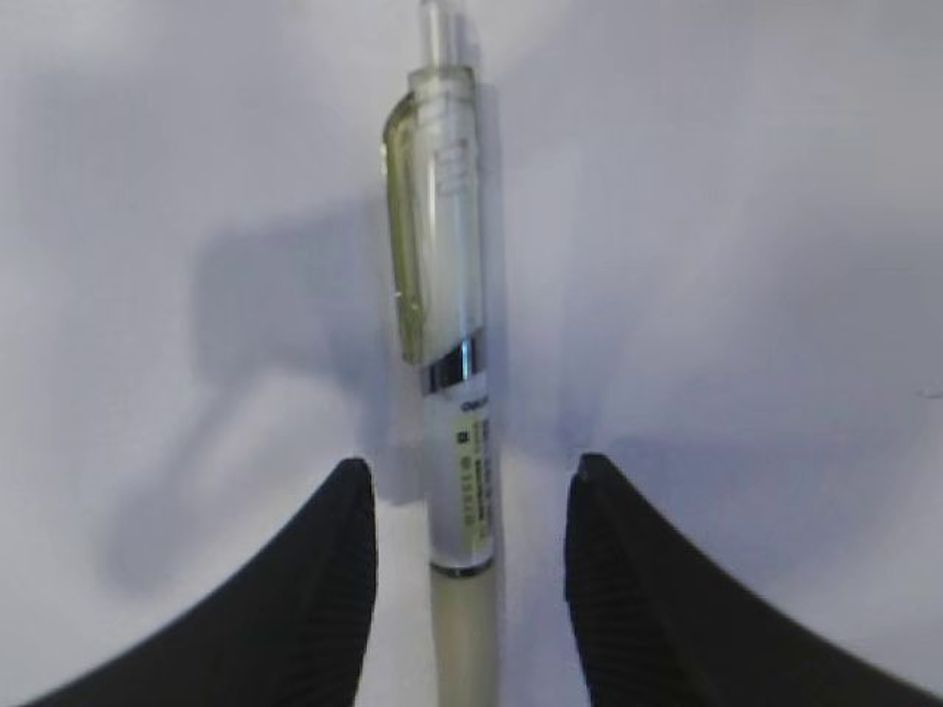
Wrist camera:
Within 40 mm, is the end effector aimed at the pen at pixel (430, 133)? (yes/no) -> No
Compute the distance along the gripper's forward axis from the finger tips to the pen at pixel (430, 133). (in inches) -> 0.9
